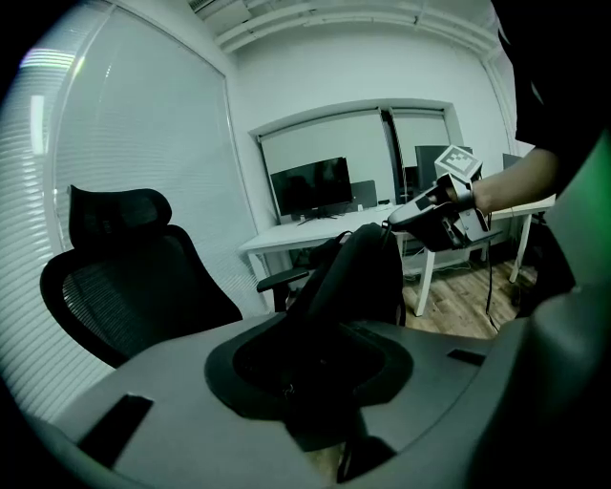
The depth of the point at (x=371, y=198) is 4.1 feet.
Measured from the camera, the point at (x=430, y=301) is 3.3 feet away.
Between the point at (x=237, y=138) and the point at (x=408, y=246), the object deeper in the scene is the point at (x=408, y=246).
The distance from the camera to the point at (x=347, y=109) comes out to 3.9 feet.
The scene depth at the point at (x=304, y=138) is 4.5 feet.
